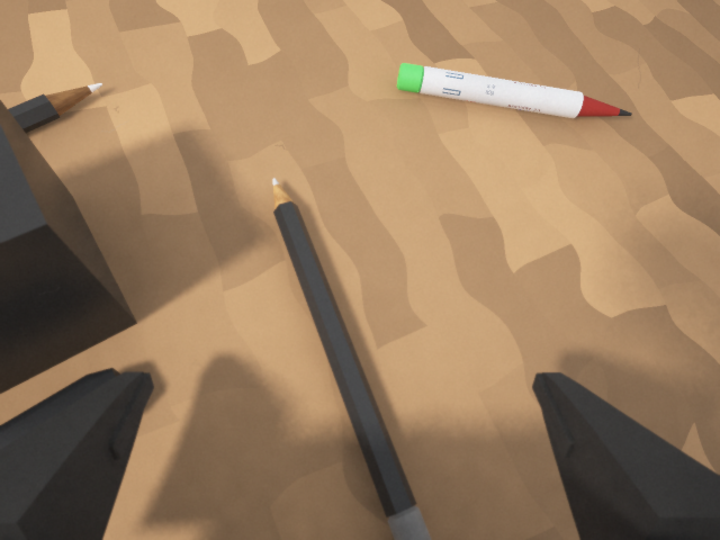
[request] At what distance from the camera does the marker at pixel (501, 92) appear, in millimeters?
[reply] Approximately 198 millimeters.
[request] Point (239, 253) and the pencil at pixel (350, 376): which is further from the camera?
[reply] Farther: point (239, 253)
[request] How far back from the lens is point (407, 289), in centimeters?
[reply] It's roughly 16.0 centimeters from the lens.
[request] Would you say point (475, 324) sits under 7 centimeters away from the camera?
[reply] Nope.
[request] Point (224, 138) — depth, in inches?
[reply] Its depth is about 7.2 inches.
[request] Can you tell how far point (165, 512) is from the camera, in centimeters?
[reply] The camera is 12.3 centimeters from point (165, 512).
